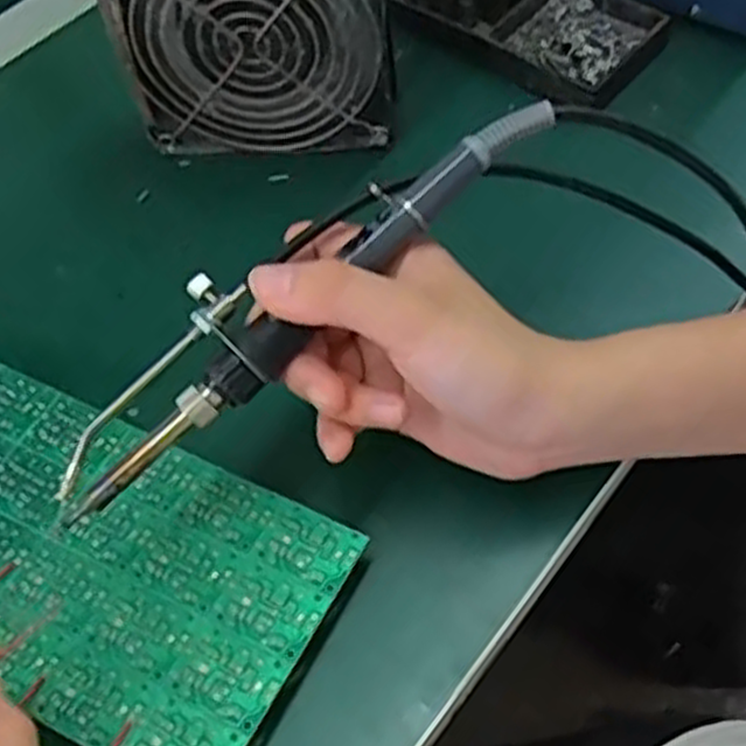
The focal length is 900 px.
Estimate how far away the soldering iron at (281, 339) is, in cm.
30.4
